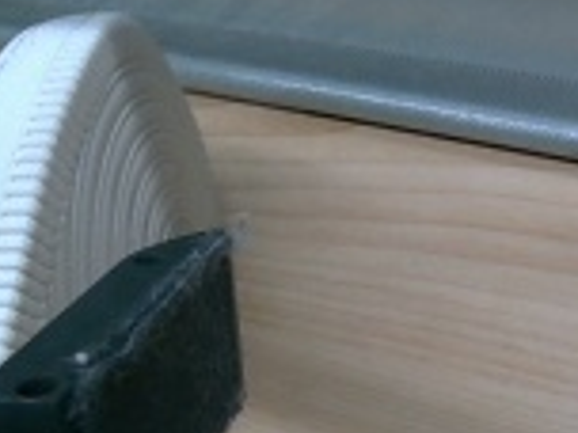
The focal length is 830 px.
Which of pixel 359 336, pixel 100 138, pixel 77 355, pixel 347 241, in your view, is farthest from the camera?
pixel 347 241

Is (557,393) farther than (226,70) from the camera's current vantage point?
No

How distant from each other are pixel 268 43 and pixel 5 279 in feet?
0.50

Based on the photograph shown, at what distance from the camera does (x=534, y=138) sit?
0.21m

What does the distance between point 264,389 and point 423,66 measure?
0.353 ft

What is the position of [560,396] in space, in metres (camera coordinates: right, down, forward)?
(0.056, 0.038, 0.163)

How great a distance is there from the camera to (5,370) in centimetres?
7.6

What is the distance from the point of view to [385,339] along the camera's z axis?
0.18m

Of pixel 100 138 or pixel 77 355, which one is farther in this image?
pixel 100 138

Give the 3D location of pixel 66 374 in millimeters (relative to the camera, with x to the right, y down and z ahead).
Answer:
(-17, 13, 73)

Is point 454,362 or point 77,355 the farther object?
point 454,362

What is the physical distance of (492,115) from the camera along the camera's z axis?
0.21 metres

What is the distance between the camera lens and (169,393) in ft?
0.28

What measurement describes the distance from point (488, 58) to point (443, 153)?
0.125 feet

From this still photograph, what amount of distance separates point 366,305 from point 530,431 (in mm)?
50

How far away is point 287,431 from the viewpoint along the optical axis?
176 mm

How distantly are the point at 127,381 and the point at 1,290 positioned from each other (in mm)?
58

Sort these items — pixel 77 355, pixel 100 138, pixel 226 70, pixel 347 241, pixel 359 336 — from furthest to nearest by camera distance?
pixel 226 70 → pixel 347 241 → pixel 359 336 → pixel 100 138 → pixel 77 355

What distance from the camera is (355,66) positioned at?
0.801 feet

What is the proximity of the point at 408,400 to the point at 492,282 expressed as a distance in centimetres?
3.5

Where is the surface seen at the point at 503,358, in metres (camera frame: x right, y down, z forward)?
(0.046, 0.031, 0.173)

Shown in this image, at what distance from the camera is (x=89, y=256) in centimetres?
14.8

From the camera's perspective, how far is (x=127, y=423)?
77 mm
